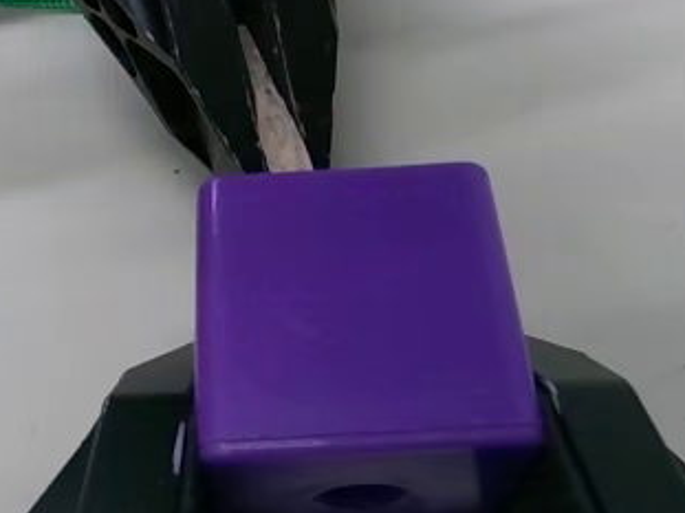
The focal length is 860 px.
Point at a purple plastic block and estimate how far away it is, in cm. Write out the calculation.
Pixel: (364, 384)
Edges: (197, 361), (523, 344)
Size in pixels = √((523 − 197)² + (361 − 344)²) = 326 px
Real size ≈ 2.8 cm
Distance from the camera = focal length × real size ÷ size in pixels = 860 × 2.8 ÷ 326 = 7.4 cm
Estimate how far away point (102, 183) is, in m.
0.13
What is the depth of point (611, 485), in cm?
6.4
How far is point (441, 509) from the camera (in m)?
0.08
